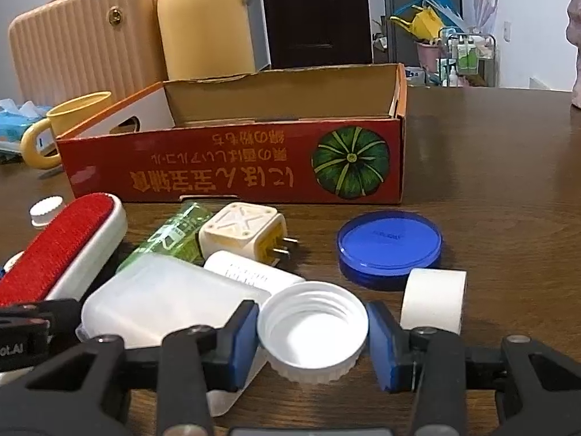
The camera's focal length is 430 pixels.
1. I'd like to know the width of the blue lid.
Around 6.3 cm.
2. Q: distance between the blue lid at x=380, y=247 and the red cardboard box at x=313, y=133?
Around 10.3 cm.
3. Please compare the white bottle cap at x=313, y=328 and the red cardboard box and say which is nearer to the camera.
The white bottle cap.
